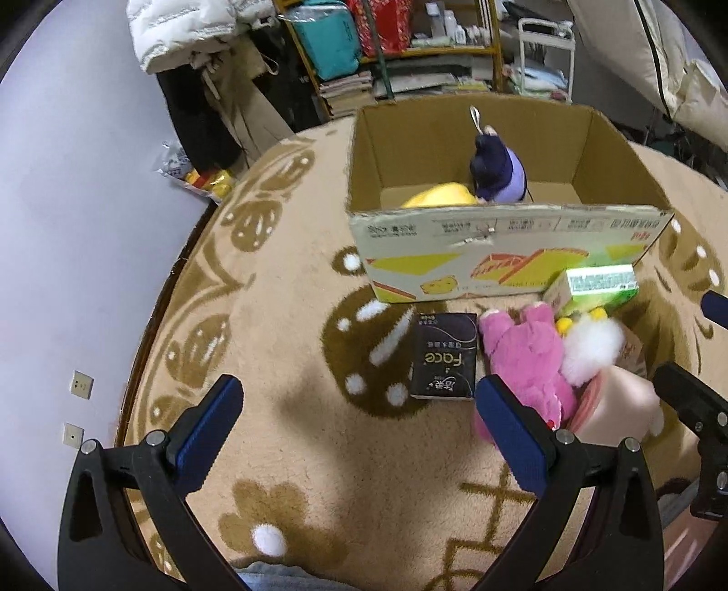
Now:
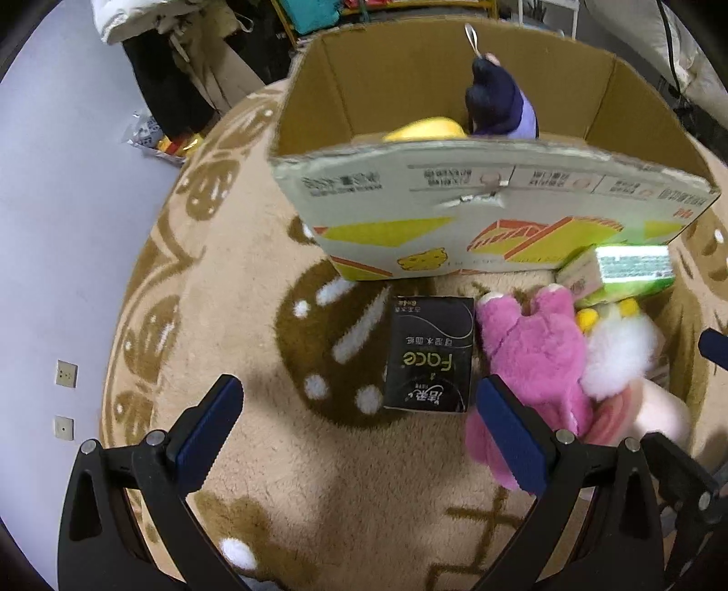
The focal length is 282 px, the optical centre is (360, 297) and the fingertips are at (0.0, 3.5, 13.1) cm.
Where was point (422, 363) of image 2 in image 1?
[439, 360]
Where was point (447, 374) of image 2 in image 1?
[458, 369]
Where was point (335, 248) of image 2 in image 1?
[378, 275]
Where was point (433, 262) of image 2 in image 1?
[446, 287]
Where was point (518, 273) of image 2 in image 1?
[511, 296]
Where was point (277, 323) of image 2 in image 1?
[323, 335]
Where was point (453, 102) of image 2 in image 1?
[462, 161]
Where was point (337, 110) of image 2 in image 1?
[372, 169]
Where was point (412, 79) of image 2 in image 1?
[430, 144]
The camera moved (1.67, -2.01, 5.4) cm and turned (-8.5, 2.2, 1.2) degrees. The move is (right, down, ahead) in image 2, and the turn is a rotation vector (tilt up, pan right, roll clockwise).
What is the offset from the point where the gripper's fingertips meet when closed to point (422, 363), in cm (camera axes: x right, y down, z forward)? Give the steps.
Same point in image 1: (439, 360)
Lens distortion: small
Corrected for the turn = (439, 360) rotated by (8.5, -2.2, -1.2) degrees = (427, 315)
Shift in y = 315 - 363 = -48 px
Pixels from centre = 315 - 297 = 18 px
Depth = (focal length * move down - pixels from centre * move ahead) / shift = (282 * (-2.01) - 18 * 5.4) / (-48) = (-566.82 - 97.2) / (-48) = -664.02 / (-48) = 13.8 cm
Right of the camera ≈ 3.2 cm
Down from the camera ≈ 3.4 cm
Offset = (right, down, depth) - fingertips = (3.2, 3.4, 13.8) - (0.0, 3.5, 13.1) = (3.2, -0.1, 0.7) cm
Between the fingers? maybe
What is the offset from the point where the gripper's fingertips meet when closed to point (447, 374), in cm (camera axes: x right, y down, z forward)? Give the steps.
Same point in image 1: (458, 369)
Lens distortion: small
Corrected for the turn = (458, 369) rotated by (8.5, -2.2, -1.2) degrees = (445, 323)
Shift in y = 323 - 374 = -51 px
Pixels from centre = 323 - 297 = 26 px
Depth = (focal length * move down - pixels from centre * move ahead) / shift = (282 * (-2.01) - 26 * 5.4) / (-51) = (-566.82 - 140.4) / (-51) = -707.22 / (-51) = 13.9 cm
Right of the camera ≈ 4.6 cm
Down from the camera ≈ 4.1 cm
Offset = (right, down, depth) - fingertips = (4.6, 4.1, 13.9) - (0.0, 3.5, 13.1) = (4.6, 0.6, 0.8) cm
Between the fingers? maybe
